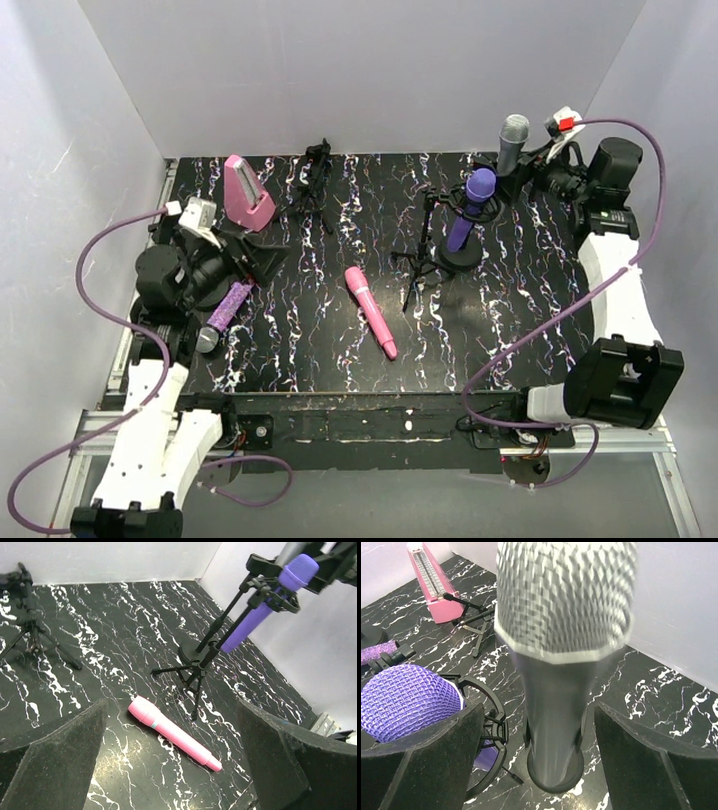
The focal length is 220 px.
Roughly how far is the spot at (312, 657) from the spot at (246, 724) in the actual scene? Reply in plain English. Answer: It's about 0.761 m.
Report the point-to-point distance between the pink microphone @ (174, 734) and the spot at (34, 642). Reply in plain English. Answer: Roughly 0.324 m in a straight line.
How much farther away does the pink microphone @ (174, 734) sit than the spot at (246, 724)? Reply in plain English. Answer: Roughly 0.324 m.
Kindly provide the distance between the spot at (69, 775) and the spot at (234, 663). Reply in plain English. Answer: Roughly 0.686 m.
